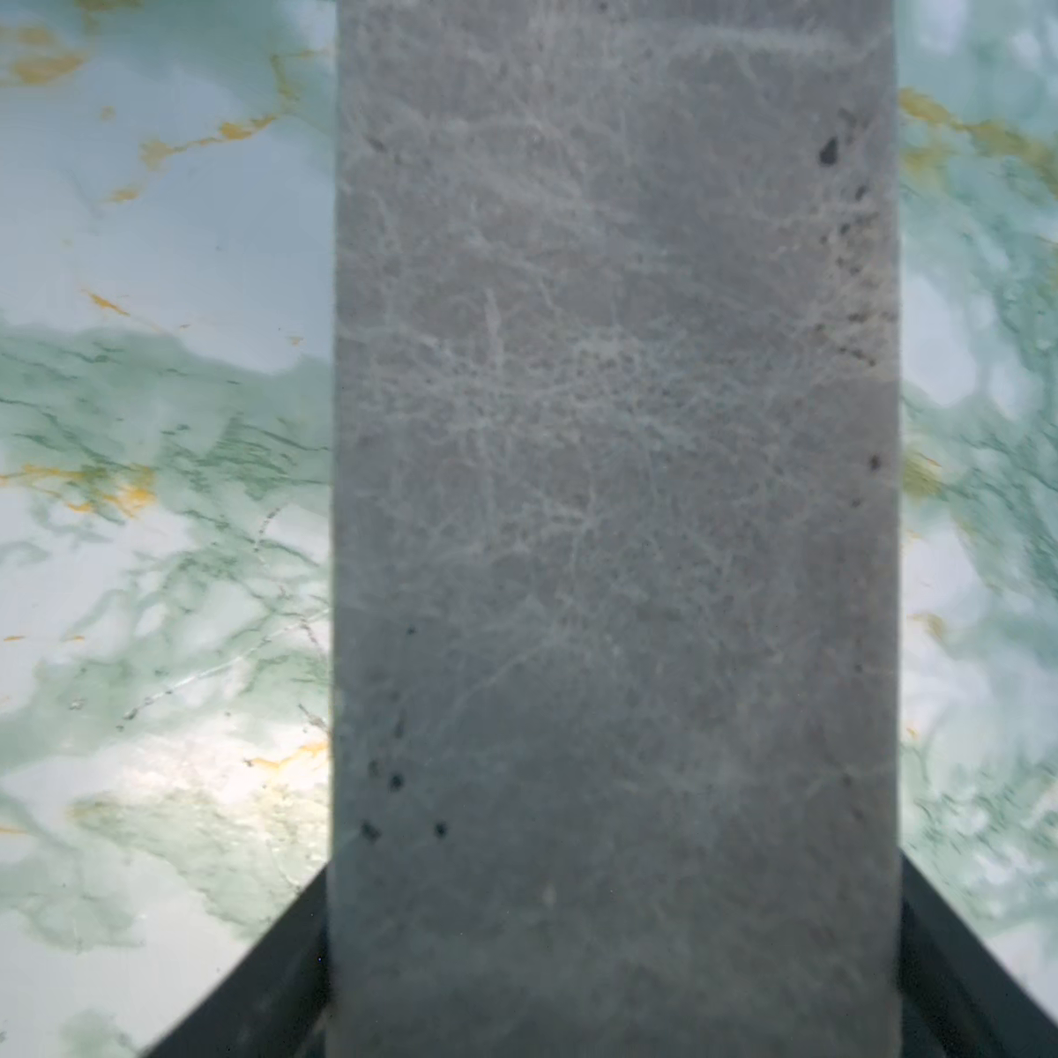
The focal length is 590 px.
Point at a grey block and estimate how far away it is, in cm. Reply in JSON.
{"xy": [584, 160], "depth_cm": 6.4}
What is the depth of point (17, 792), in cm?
14.8
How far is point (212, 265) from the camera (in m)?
0.150
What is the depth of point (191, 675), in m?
0.157
